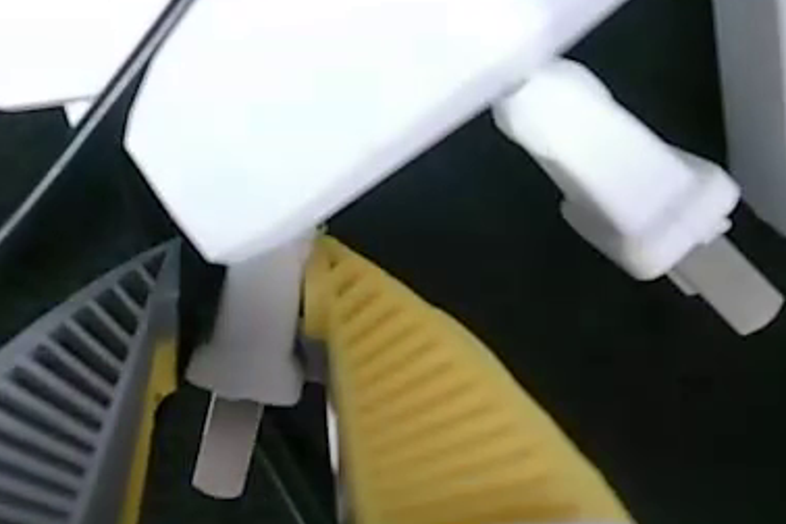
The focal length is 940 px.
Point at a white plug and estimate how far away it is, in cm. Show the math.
Location: (244, 344)
Edge pixels: (188, 364), (302, 369)
Span in the image = √((302 − 188)² + (369 − 364)²) = 114 px
Actual span ≈ 1.5 cm
Depth = focal length × actual span / span in the image = 940 × 1.5 / 114 = 12.4 cm
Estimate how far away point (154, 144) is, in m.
0.11
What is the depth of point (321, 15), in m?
0.09
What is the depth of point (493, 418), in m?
0.10
